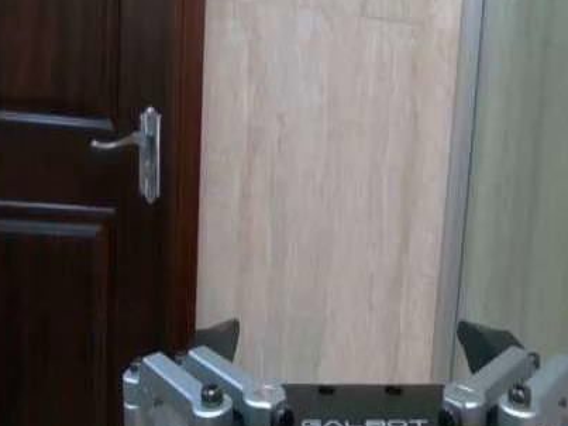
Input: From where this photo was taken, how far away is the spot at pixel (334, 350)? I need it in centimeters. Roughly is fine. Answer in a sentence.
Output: Along the camera's viewing axis, the spot at pixel (334, 350) is 96 centimeters out.
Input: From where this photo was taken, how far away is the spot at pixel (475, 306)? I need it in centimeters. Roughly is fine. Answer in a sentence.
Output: Along the camera's viewing axis, the spot at pixel (475, 306) is 90 centimeters out.
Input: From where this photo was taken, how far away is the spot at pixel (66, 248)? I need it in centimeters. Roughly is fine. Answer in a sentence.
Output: Along the camera's viewing axis, the spot at pixel (66, 248) is 102 centimeters out.
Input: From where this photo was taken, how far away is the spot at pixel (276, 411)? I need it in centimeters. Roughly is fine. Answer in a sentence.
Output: Along the camera's viewing axis, the spot at pixel (276, 411) is 13 centimeters out.
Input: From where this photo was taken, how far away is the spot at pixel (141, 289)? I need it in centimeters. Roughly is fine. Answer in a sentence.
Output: Along the camera's viewing axis, the spot at pixel (141, 289) is 103 centimeters out.
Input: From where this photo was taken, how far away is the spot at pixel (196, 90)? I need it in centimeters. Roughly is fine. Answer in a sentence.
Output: Along the camera's viewing axis, the spot at pixel (196, 90) is 86 centimeters out.
